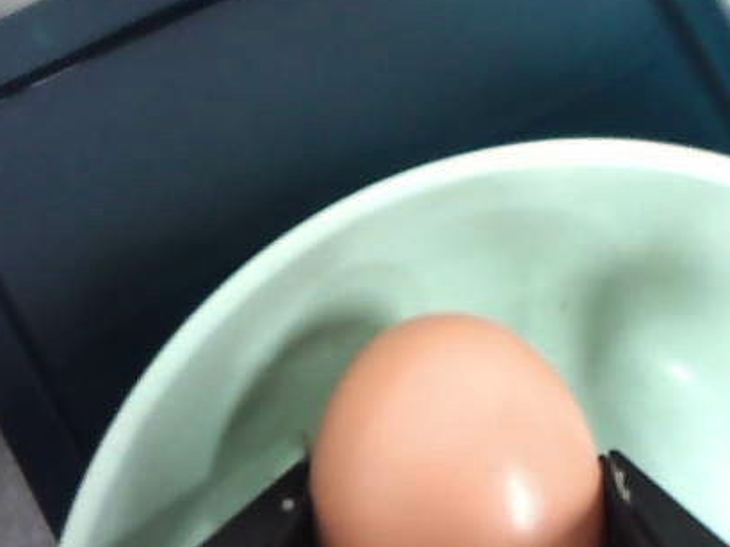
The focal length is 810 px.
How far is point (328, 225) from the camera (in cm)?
10.1
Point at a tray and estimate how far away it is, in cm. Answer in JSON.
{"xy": [98, 152], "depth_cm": 15.5}
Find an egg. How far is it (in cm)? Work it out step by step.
Position in the image: (458, 483)
Edge pixels: (315, 520), (602, 507)
Apparent size = √((602 - 315)² + (520 - 507)²) = 287 px
True size ≈ 3.8 cm
Distance from the camera = focal length × true size / apparent size = 810 × 3.8 / 287 = 10.7 cm
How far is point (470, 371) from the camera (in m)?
0.110
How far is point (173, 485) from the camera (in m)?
0.109
